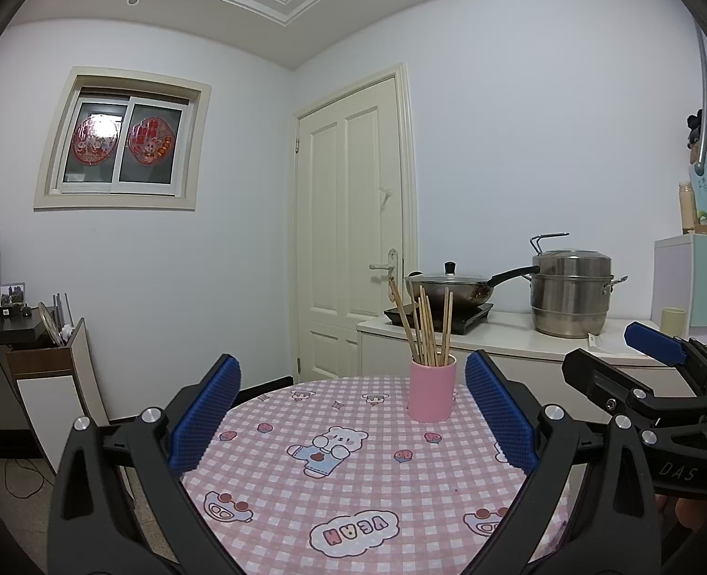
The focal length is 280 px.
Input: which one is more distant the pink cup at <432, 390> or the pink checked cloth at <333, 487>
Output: the pink cup
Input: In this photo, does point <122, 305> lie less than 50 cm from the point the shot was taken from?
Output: no
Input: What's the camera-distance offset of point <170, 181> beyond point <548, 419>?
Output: 129.0 cm
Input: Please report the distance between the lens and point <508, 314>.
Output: 97.8 cm
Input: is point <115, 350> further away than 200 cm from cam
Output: no
